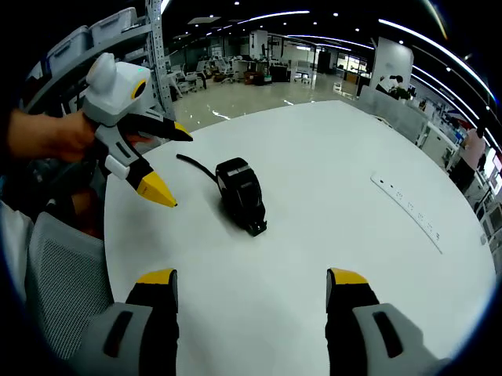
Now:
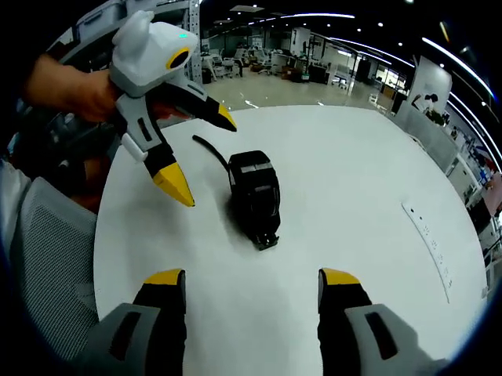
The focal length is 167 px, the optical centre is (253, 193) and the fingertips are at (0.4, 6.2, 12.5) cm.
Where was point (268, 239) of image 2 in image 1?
[258, 226]
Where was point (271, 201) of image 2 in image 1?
[255, 195]
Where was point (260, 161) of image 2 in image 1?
[241, 165]
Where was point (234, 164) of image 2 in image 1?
[221, 171]
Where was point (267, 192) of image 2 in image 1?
[250, 187]
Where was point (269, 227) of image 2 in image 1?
[257, 216]
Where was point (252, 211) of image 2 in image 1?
[242, 205]
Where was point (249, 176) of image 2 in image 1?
[235, 178]
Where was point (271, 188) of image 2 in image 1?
[252, 184]
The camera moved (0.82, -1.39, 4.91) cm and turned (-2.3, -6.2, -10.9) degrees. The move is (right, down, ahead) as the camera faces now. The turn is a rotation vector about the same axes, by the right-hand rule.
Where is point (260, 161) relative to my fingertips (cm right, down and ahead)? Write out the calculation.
In image 1: (241, 165)
Lens distortion: small
Without the rotation = (241, 165) rotated by (2.3, 6.2, 10.9) degrees = (265, 158)
Parallax in x = 265 - 260 = 5 px, too small to triangulate
Depth: about 17.8 cm
Right of the camera = (x - centre x) * depth / focal length = (260 - 253) * 17.8 / 167 = 0.7 cm
Down from the camera = (y - centre y) * depth / focal length = (161 - 193) * 17.8 / 167 = -3.4 cm
From the fingertips = (right, down, depth) - fingertips = (0.7, -3.4, 17.8) - (0.4, 6.2, 12.5) = (0.3, -9.6, 5.3) cm
Between the fingers? no
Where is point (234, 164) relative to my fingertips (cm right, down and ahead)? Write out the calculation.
In image 1: (221, 171)
Lens distortion: small
Without the rotation = (221, 171) rotated by (2.3, 6.2, 10.9) degrees = (244, 161)
Parallax in x = 244 - 234 = 10 px
Pixels from centre = 244 - 253 = -9 px
Depth = (focal length * move right - pixels from centre * move ahead) / parallax = (167 * 0.82 - (-9) * 4.91) / 10 = (136.94 - (-44.19)) / 10 = 181.13 / 10 = 18.1 cm
Right of the camera: about -2.2 cm
Down from the camera: about -3.3 cm
From the fingertips = (right, down, depth) - fingertips = (-2.2, -3.3, 18.1) - (0.4, 6.2, 12.5) = (-2.6, -9.5, 5.6) cm
Between the fingers? no
